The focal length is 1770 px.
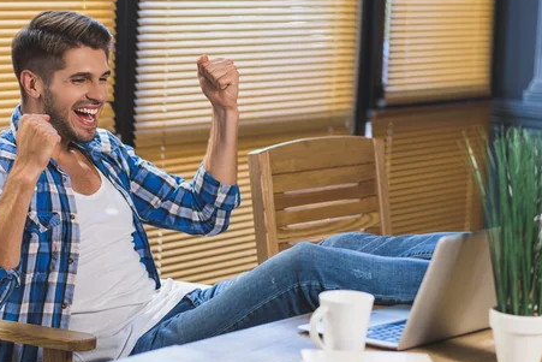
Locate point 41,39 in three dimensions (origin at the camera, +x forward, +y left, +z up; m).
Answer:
(4.00, 0.52, 0.32)

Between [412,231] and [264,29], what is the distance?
5.21ft

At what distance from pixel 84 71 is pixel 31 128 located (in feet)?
1.94

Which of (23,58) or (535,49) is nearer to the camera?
(23,58)

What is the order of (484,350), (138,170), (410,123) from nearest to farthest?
(484,350)
(138,170)
(410,123)

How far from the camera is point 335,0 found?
6.59m

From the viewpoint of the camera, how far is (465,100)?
7.71 metres

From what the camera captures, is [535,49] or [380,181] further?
[535,49]

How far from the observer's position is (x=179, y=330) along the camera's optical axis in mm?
3710

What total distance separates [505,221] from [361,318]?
25cm

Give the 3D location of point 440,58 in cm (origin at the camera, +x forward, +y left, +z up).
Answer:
(744, -71, 52)

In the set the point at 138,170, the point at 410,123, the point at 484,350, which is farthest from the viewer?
the point at 410,123

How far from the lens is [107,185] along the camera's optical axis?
4.17 m

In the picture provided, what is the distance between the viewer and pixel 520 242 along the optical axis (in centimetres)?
257

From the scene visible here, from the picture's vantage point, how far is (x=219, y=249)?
602cm

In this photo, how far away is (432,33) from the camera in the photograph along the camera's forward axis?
24.0 feet

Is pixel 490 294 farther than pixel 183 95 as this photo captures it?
No

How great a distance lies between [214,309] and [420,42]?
151 inches

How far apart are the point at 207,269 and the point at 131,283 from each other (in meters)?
1.86

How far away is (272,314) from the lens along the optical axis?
3410mm

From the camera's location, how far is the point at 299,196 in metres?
4.49

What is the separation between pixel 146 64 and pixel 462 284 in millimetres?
2840

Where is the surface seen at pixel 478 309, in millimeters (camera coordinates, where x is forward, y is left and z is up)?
(2932, -345, -213)
